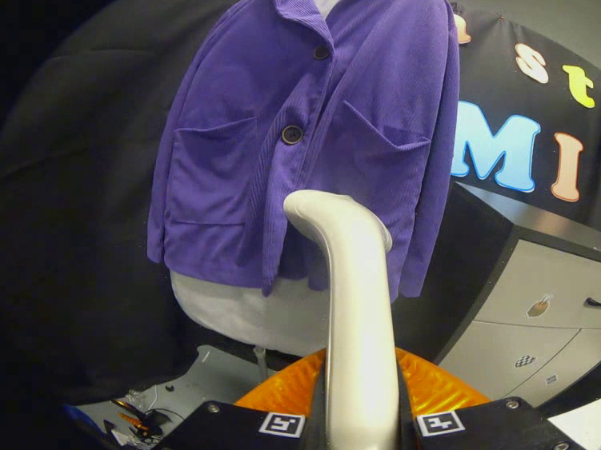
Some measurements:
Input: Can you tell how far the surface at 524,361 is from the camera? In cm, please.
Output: approx. 28.4 cm
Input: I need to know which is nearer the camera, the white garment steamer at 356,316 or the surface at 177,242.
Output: the white garment steamer at 356,316
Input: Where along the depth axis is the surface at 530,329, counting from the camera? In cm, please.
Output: approx. 26.1 cm
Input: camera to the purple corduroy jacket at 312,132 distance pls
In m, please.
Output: approx. 0.252 m
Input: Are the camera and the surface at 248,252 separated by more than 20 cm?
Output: yes
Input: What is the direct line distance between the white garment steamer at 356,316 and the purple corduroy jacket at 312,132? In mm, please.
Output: approx. 211 mm
